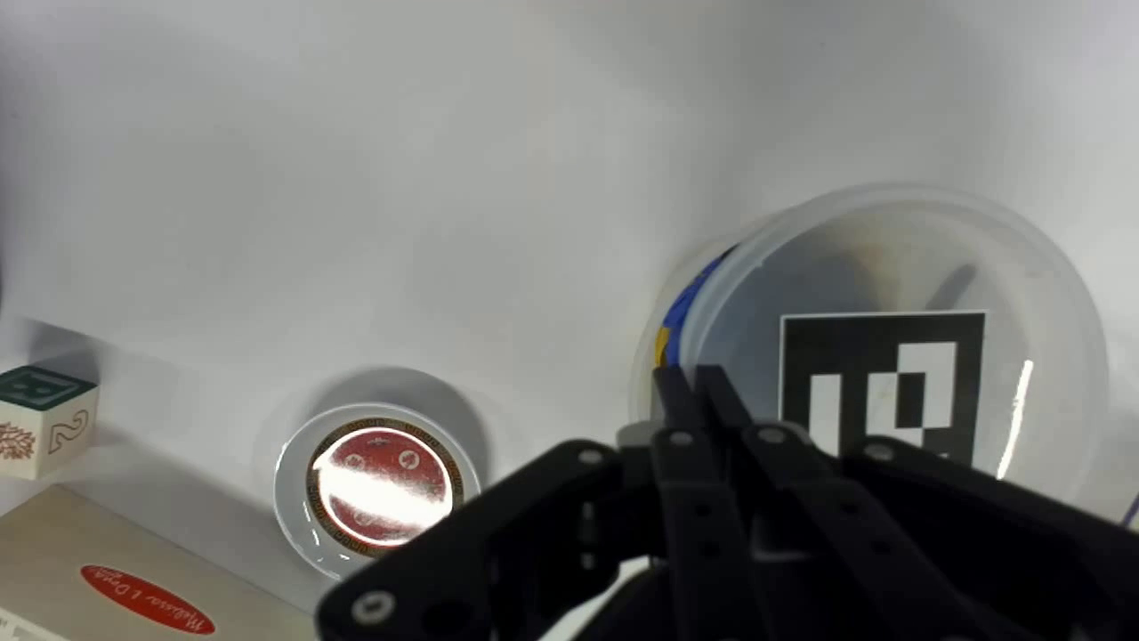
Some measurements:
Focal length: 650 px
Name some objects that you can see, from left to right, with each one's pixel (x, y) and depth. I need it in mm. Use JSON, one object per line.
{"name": "beige cardboard box", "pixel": [47, 417], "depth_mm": 246}
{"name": "beige cardboard box", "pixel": [72, 568], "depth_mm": 255}
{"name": "white round container", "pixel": [357, 482], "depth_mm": 279}
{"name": "white round container", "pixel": [649, 354], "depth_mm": 269}
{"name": "white round container", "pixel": [994, 304], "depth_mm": 179}

